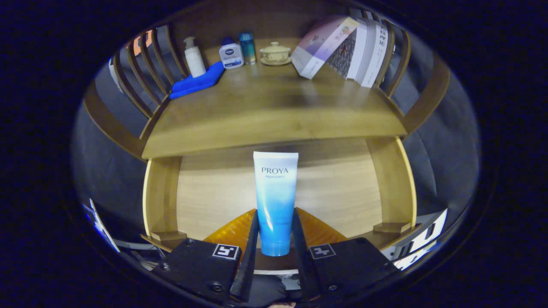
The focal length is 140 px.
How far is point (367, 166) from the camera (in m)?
0.27
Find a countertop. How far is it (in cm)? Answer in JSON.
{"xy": [274, 115], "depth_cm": 20.1}
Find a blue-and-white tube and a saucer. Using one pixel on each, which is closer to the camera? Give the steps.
Blue-and-white tube: pixel (275, 201), depth ≈ 11.5 cm
Saucer: pixel (276, 63), depth ≈ 28.2 cm
Comparison: 11.5 < 28.2
Answer: blue-and-white tube
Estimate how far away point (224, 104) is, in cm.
22.4
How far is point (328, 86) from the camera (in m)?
0.24
